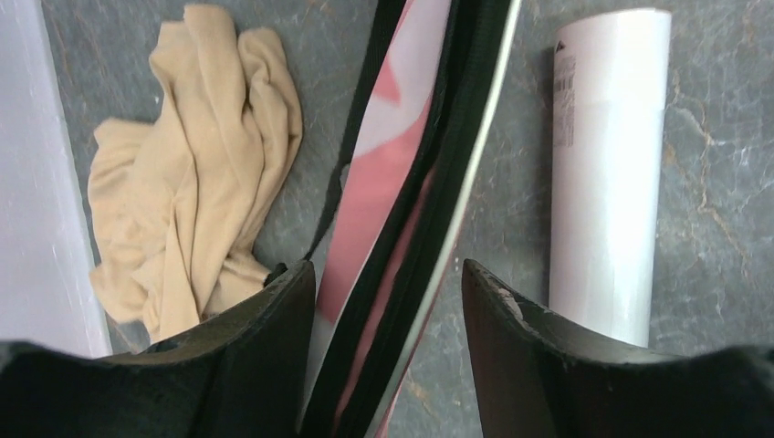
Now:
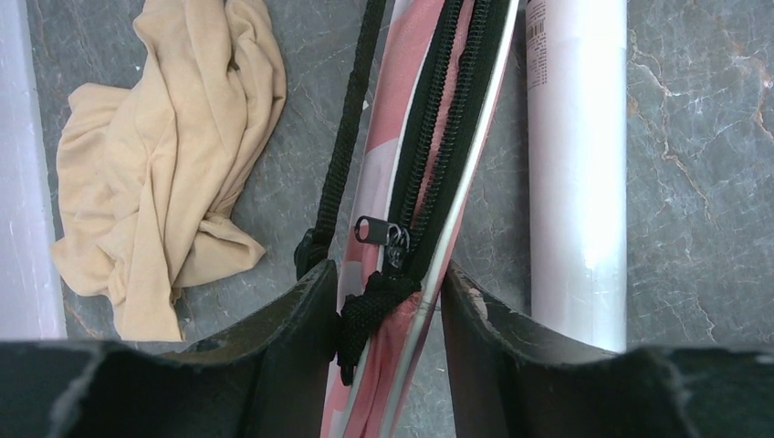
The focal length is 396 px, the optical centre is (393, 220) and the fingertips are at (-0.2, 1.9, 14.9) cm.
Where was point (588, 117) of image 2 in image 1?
[616, 185]
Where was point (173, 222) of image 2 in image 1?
[198, 260]
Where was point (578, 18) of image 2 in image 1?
[611, 80]
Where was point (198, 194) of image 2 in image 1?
[220, 235]
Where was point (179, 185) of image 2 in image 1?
[201, 227]
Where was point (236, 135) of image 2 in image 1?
[254, 177]
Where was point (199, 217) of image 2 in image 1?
[222, 256]
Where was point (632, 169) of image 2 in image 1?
[664, 221]
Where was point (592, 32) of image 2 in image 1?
[626, 94]
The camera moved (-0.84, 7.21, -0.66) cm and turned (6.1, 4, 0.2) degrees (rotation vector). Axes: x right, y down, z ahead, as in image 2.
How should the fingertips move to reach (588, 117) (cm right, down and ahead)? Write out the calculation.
In image 1: (616, 185)
Lens distortion: small
With the camera's turn undone = (616, 185) rotated by (-6.1, -4, -0.2) degrees = (580, 227)
Parallax in y = 227 - 117 = 110 px
Pixels from centre = 227 - 220 = 7 px
Depth = (focal length * move down - pixels from centre * move ahead) / parallax = (396 * 7.21 - 7 * (-0.66)) / 110 = (2855.16 - (-4.62)) / 110 = 2859.78 / 110 = 26.0 cm
Right of the camera = (x - centre x) * depth / focal length = (588 - 393) * 26.0 / 396 = 12.8 cm
Down from the camera = (y - centre y) * depth / focal length = (117 - 220) * 26.0 / 396 = -6.8 cm
From the fingertips = (right, down, depth) - fingertips = (12.8, -6.8, 26.0) - (-0.2, 1.9, 14.9) = (13.0, -8.7, 11.1) cm
Between the fingers? no
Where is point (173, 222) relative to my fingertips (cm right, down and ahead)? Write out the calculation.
In image 1: (198, 260)
Lens distortion: small
With the camera's turn undone = (198, 260) rotated by (-6.1, -4, -0.2) degrees = (159, 306)
Parallax in y = 306 - 222 = 84 px
Pixels from centre = 306 - 220 = 86 px
Depth = (focal length * move down - pixels from centre * move ahead) / parallax = (396 * 7.21 - 86 * (-0.66)) / 84 = (2855.16 - (-56.76)) / 84 = 2911.92 / 84 = 34.7 cm
Right of the camera = (x - centre x) * depth / focal length = (173 - 393) * 34.7 / 396 = -19.3 cm
Down from the camera = (y - centre y) * depth / focal length = (222 - 220) * 34.7 / 396 = 0.2 cm
From the fingertips = (right, down, depth) - fingertips = (-19.3, 0.2, 34.7) - (-0.2, 1.9, 14.9) = (-19.1, -1.7, 19.8) cm
Between the fingers? no
